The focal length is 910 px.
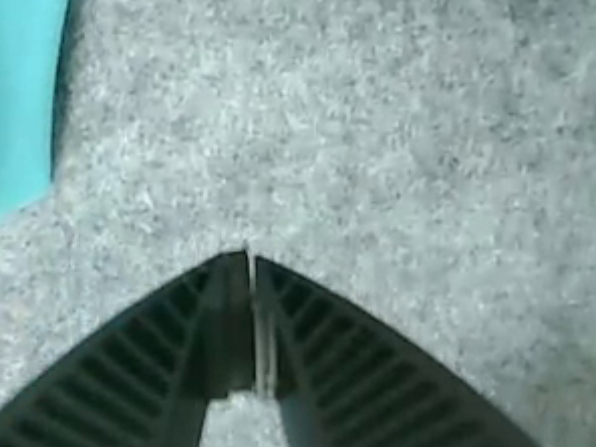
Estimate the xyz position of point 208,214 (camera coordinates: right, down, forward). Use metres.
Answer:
(-0.018, -0.002, 0.188)

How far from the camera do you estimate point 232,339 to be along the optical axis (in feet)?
0.40

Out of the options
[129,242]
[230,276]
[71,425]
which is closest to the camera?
[71,425]

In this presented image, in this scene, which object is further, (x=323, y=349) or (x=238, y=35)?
(x=238, y=35)

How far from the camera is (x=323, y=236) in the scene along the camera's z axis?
0.19m

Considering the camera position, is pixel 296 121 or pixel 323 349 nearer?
pixel 323 349

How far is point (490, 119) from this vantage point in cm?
17.8

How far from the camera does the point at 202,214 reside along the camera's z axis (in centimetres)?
18.8

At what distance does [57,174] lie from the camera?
183 millimetres

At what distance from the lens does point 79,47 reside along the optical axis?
0.558 ft

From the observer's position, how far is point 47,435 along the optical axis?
9.5cm

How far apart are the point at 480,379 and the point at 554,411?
0.065ft

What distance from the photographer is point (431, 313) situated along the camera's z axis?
0.20 metres

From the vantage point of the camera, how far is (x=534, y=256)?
0.19 m

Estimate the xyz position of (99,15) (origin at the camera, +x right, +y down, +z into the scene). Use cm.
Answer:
(-3.7, -3.9, 16.7)

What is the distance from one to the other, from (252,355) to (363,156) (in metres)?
0.07

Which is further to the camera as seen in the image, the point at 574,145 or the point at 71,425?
the point at 574,145

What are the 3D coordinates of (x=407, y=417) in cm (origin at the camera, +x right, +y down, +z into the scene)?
(1.1, 2.0, 9.8)

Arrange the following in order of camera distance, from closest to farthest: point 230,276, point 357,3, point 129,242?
point 230,276, point 357,3, point 129,242

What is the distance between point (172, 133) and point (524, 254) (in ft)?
0.26

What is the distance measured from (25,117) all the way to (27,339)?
0.199 ft
